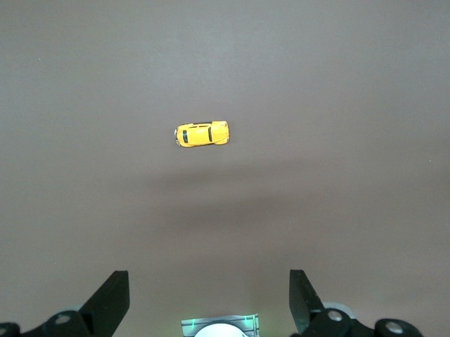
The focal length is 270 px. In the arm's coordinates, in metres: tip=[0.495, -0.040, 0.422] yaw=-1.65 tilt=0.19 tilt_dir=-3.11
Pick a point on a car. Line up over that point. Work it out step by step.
Car: pixel (201, 133)
Going straight down, the gripper lands at: (217, 146)
Gap right in the picture ~ -0.032 m
Gap up in the picture ~ 0.031 m
Picture right, in the arm's axes = (cos(yaw), sin(yaw)) = (cos(-1.65), sin(-1.65)) = (-0.079, -0.997)
Picture up, in the arm's axes = (-sin(yaw), cos(yaw)) = (0.997, -0.079)
Move = gap right * picture right + gap up * picture up = -0.032 * (-0.079, -0.997) + 0.031 * (0.997, -0.079) = (0.033, 0.029) m
Goal = tip + move = (0.495, -0.040) + (0.033, 0.029) = (0.528, -0.011) m
Distance to move = sqrt(0.033**2 + 0.029**2) = 0.044 m
Lined up to begin with (within 0.02 m)? 0.044 >= 0.02, so no
